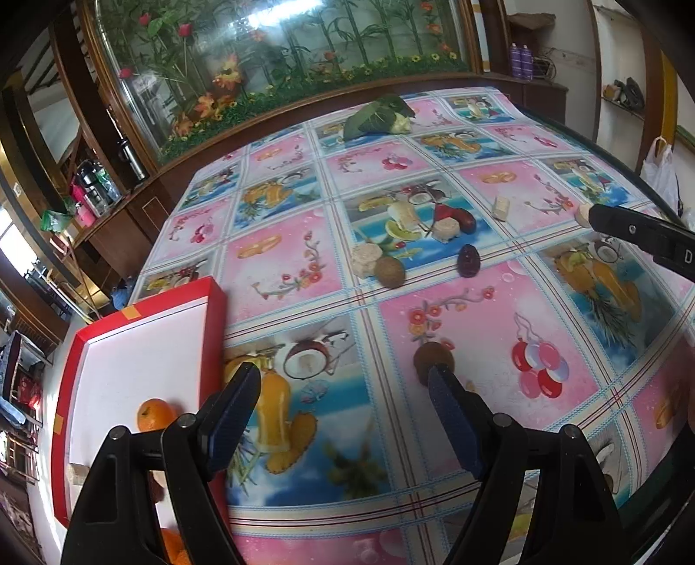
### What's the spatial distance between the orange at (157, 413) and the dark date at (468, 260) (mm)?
250 millimetres.

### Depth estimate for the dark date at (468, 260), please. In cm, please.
18.1 centimetres.

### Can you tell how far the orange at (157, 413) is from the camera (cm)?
14.0 centimetres.

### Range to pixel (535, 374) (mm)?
129 millimetres.

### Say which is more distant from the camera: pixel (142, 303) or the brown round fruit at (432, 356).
Pixel (142, 303).

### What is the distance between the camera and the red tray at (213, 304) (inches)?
8.1 inches.

